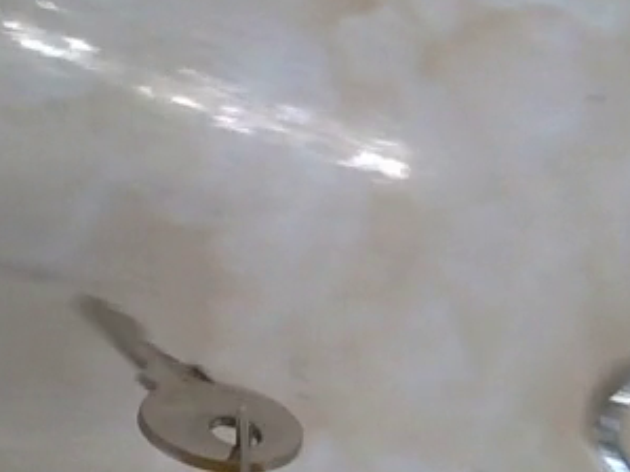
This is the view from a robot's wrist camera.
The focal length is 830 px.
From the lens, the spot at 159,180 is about 0.128 m away.
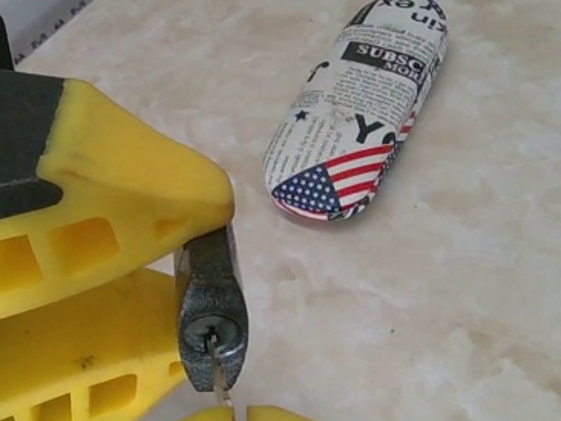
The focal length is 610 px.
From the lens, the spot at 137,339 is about 0.123 m away.
